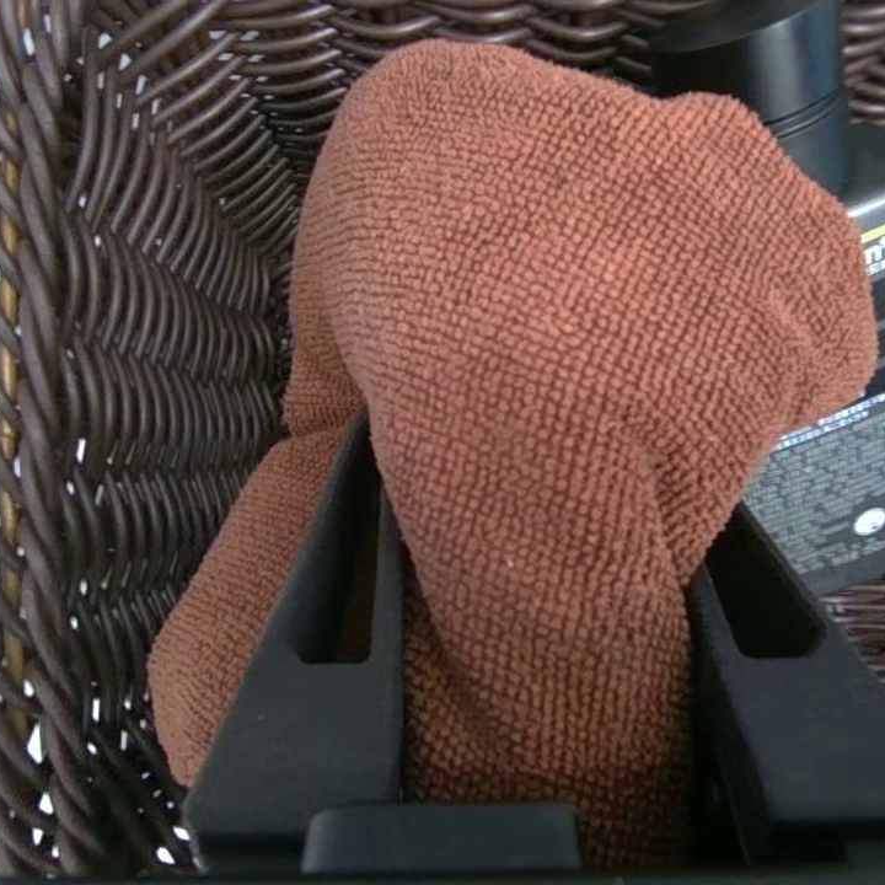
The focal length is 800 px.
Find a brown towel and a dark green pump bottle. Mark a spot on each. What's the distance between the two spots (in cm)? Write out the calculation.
Brown towel: pixel (577, 368), depth ≈ 7.3 cm
Dark green pump bottle: pixel (884, 406), depth ≈ 16.4 cm
Offset in the image plane ≈ 7.9 cm
Depth offset = 16.4 - 7.3 = 9.1 cm
Straight-line distance = √(offset in the image plane² + depth offset²) = √(7.9² + 9.1²) = 12.1 cm
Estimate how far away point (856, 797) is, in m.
0.061
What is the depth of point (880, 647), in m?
0.230
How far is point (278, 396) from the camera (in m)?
0.220
